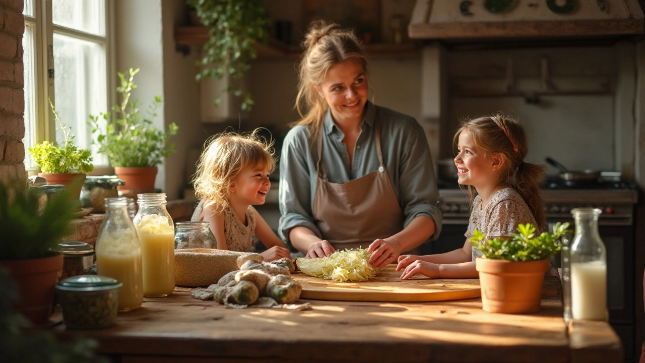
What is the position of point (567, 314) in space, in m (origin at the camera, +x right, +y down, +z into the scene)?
(0.51, 0.28, 1.34)

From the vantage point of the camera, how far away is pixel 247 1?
3457 mm

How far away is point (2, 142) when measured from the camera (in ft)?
5.82

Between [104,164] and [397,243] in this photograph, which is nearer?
[397,243]

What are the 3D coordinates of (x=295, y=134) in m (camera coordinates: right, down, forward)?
(-0.11, -0.19, 2.58)

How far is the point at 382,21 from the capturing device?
4438 millimetres

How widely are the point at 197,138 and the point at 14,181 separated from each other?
2.58m

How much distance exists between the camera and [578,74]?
4.33 m

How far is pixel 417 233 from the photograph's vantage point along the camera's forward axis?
2297 mm

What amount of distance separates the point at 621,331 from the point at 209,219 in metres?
2.68

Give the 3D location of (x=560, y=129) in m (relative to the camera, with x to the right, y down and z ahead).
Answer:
(1.63, -0.35, 4.39)

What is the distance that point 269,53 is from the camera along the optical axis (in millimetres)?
4145

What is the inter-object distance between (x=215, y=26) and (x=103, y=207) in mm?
1395

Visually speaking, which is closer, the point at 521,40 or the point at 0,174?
the point at 0,174

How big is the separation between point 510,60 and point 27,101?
312cm

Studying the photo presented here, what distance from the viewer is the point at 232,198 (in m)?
2.28

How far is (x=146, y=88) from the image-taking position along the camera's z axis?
3332 mm

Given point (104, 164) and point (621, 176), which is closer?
point (104, 164)

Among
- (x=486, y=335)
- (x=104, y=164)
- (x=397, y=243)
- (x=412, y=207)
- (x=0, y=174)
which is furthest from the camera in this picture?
(x=104, y=164)

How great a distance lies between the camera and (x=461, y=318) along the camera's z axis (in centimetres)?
134

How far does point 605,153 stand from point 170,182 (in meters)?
2.89

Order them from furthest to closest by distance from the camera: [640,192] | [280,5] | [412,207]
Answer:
[280,5], [640,192], [412,207]

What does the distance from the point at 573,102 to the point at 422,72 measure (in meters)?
1.08
